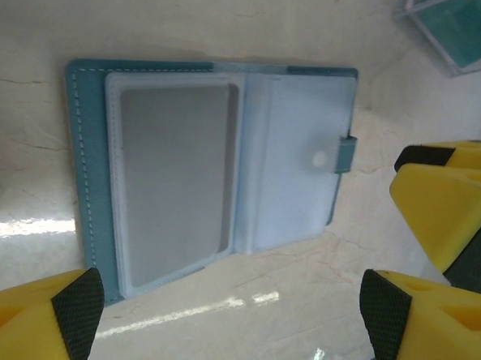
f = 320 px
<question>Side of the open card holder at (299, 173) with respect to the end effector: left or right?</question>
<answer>right</answer>
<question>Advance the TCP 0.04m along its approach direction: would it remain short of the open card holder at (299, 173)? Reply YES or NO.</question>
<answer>YES.</answer>
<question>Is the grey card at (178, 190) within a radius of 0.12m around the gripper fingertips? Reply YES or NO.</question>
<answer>YES.</answer>
